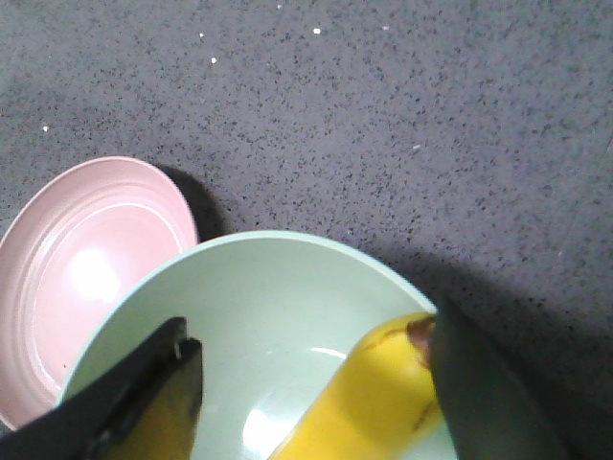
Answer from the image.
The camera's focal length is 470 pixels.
To center the banana on the tool axis, the gripper moves 2.2 cm to the right and 3.1 cm down.
The gap from the gripper tips to the bowl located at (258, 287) is around 11.7 cm.
